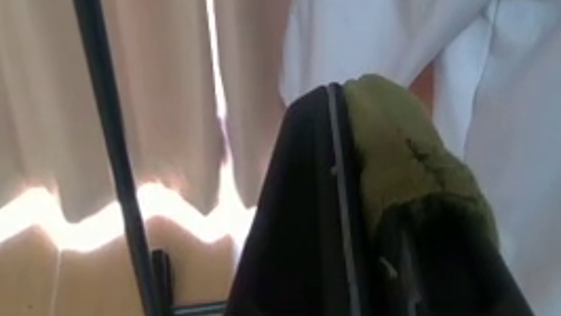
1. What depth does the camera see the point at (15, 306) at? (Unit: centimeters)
about 106.9cm
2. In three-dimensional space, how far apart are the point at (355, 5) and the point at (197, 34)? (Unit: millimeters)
about 278mm
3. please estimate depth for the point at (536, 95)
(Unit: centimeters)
about 60.7cm
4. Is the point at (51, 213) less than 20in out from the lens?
no
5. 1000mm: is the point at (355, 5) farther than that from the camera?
no
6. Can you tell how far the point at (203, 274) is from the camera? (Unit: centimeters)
about 112.3cm
